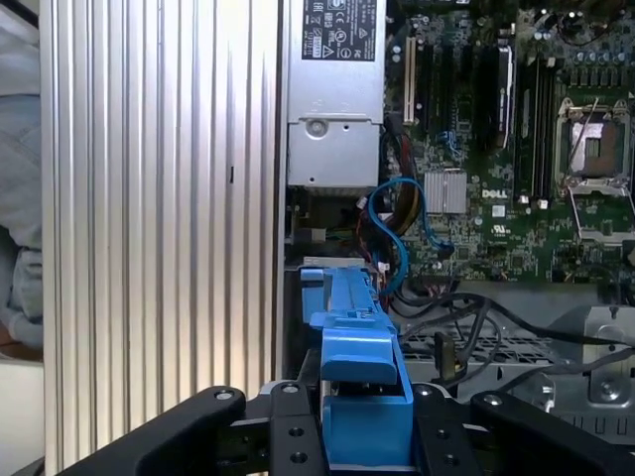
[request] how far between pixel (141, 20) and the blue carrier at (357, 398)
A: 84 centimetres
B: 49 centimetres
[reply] B
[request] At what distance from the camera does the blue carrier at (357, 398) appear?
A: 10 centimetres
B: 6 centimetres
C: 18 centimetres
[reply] A
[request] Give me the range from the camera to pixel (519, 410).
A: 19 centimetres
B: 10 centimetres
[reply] B
